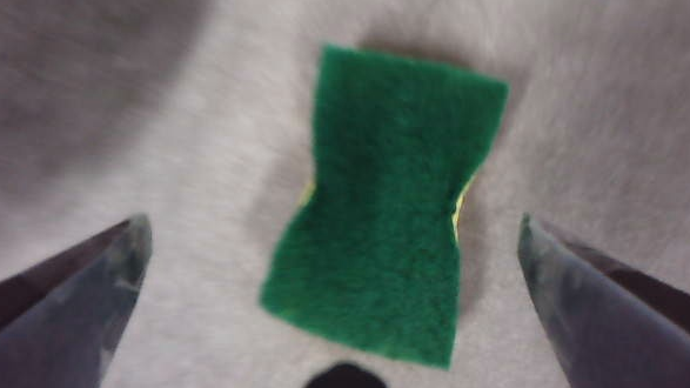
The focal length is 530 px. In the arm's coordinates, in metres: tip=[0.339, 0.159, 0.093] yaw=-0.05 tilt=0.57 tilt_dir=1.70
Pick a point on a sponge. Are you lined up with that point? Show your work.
Sponge: at (363, 274)
Spot straight below the gripper: (350, 227)
Offset right in the image ~ 0.005 m
Offset up in the image ~ -0.015 m
Image right, in the arm's axes = (cos(yaw), sin(yaw)) = (cos(-0.05), sin(-0.05)) = (0.999, -0.050)
Image up, in the arm's axes = (-sin(yaw), cos(yaw)) = (0.050, 0.999)
Move = offset right * image right + offset up * image up = 0.005 * (0.999, -0.050) + (-0.015) * (0.050, 0.999) = (0.004, -0.015) m
New position = tip + move = (0.339, 0.159) + (0.004, -0.015) = (0.343, 0.144) m
Length of the move = sqrt(0.004**2 + (-0.015)**2) = 0.016 m
Lined up (within 0.02 m)? 0.016 < 0.02, so yes
